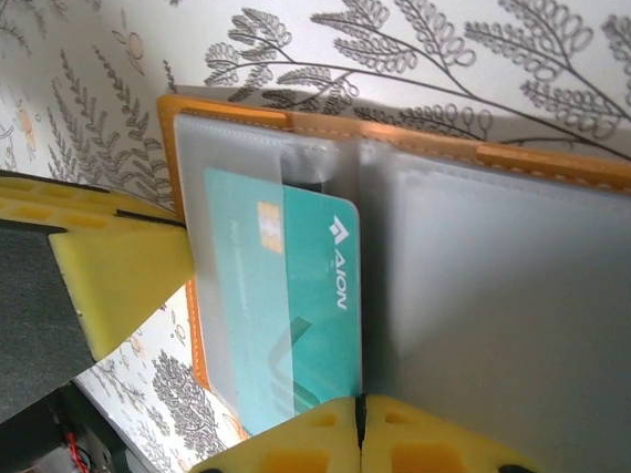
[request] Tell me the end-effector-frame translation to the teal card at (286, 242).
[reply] 1.6 centimetres left, 3.5 centimetres up, 1.6 centimetres forward
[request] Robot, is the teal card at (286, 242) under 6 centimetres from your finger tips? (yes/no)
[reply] yes
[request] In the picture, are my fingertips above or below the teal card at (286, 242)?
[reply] below
